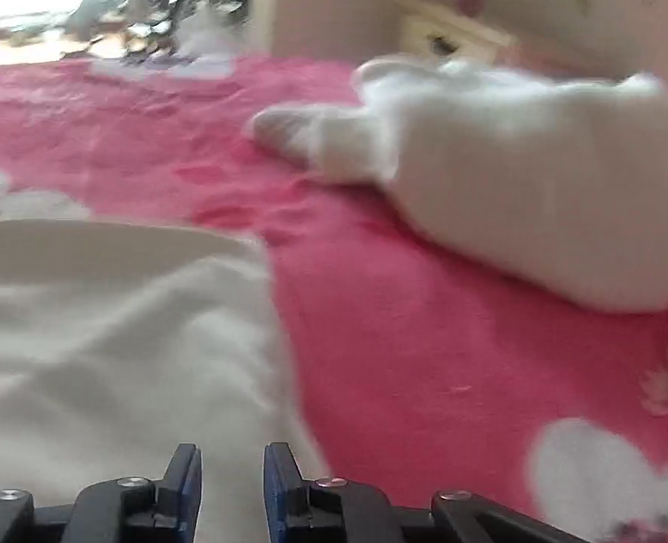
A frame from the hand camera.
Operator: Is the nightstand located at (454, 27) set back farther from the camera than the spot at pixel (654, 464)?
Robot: yep
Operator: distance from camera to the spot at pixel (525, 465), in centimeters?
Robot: 26.7 centimeters
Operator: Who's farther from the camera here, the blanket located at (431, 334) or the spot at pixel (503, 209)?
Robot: the spot at pixel (503, 209)
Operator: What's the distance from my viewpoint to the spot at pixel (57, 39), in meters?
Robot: 2.758 meters
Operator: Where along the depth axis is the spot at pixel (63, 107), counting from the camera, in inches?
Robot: 21.6 inches
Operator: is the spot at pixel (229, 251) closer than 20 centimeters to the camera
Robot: nope
